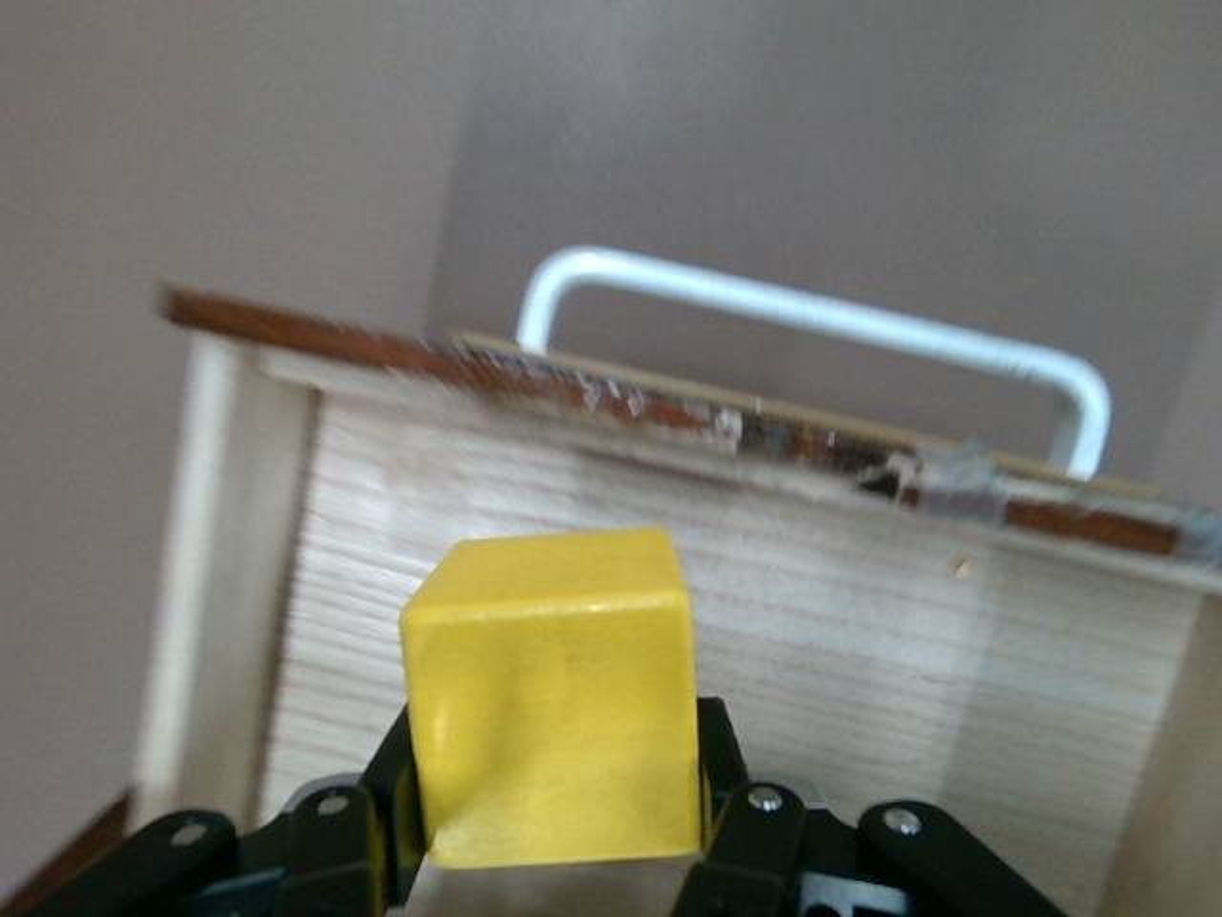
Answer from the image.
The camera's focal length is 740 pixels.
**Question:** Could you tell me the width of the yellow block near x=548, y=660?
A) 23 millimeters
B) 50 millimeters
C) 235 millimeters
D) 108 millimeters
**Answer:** B

